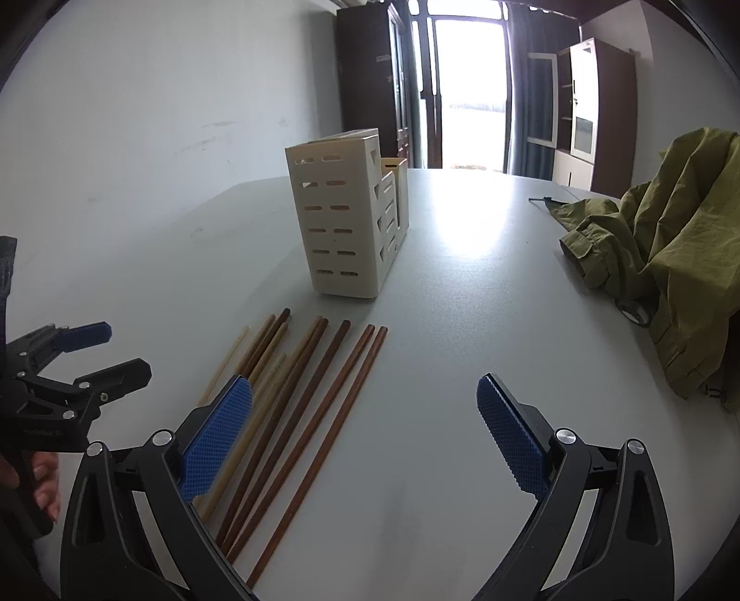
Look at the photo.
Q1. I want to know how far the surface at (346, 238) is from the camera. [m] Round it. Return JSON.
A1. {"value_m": 0.27}

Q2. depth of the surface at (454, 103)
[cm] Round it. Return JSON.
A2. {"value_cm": 253}

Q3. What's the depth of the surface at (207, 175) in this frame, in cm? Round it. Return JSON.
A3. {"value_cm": 86}

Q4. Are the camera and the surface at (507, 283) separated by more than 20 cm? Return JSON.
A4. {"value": true}

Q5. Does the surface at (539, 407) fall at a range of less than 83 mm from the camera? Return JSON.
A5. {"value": false}

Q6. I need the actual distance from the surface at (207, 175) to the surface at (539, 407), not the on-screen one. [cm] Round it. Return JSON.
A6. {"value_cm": 115}

